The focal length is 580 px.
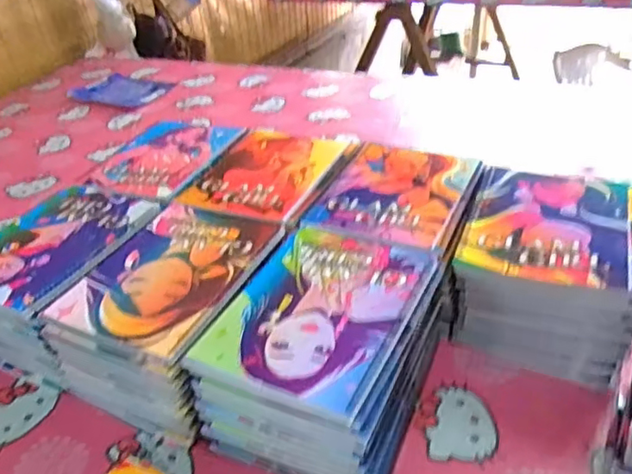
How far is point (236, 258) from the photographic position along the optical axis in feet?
1.89

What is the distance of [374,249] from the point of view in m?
0.57

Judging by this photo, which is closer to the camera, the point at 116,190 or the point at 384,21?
the point at 116,190

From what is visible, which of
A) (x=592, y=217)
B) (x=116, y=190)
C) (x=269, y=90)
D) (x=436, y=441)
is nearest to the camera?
(x=436, y=441)

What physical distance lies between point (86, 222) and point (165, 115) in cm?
61.5

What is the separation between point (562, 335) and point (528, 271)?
7.5cm

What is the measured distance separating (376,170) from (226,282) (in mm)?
247

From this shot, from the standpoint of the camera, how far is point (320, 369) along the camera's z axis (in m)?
0.44

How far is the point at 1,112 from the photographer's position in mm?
1300

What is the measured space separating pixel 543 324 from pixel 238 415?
294 millimetres

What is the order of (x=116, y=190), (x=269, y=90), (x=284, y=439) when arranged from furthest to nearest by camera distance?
1. (x=269, y=90)
2. (x=116, y=190)
3. (x=284, y=439)

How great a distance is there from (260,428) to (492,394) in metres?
0.23

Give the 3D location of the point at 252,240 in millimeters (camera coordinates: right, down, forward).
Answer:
(-66, 3, 600)

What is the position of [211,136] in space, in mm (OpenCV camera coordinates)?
(-150, -144, 826)

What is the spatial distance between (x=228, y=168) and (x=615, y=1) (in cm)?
160.7

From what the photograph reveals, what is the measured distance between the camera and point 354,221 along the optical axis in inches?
23.97

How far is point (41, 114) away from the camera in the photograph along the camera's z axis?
52.59 inches

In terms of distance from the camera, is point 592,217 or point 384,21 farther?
point 384,21

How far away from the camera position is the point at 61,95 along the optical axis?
1400mm

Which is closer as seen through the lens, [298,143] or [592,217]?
[592,217]

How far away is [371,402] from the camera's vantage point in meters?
0.43

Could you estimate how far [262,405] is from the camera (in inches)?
17.70

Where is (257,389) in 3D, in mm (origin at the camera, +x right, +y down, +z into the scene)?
(-45, 116, 440)
